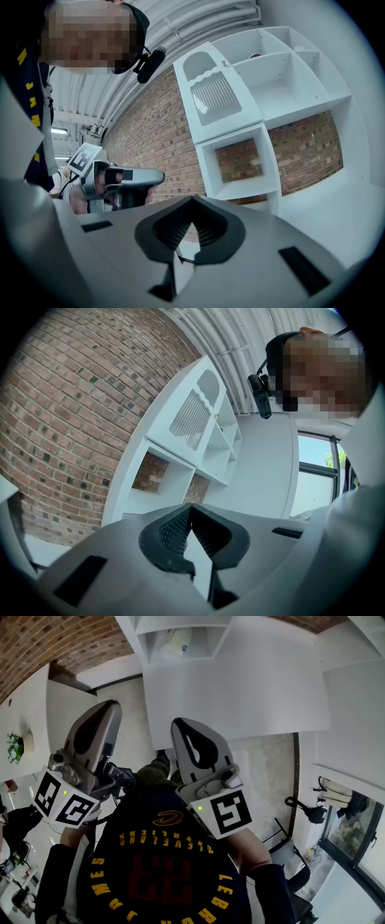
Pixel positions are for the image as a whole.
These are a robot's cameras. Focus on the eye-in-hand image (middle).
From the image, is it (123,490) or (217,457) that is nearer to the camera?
(123,490)

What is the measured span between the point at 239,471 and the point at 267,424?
1.038 m

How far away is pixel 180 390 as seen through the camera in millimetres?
310

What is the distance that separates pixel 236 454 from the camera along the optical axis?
3.472 ft

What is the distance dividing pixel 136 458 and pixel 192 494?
913 millimetres

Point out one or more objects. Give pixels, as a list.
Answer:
- brick wall (65, 398)

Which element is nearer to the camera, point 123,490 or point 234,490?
point 123,490

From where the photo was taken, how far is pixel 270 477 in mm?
952

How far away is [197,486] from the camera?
1.085m

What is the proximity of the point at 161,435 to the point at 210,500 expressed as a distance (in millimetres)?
1011

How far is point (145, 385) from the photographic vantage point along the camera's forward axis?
464mm

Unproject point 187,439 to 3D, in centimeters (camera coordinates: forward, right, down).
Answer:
(39.1, -2.2, -9.1)

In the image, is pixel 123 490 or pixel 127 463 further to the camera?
pixel 127 463

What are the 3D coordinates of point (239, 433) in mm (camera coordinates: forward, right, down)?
(1022, 573, -322)

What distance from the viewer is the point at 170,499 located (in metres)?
0.478

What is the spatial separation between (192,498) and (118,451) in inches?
36.30

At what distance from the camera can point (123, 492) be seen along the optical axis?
23.8 centimetres

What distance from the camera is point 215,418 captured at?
51.9 cm
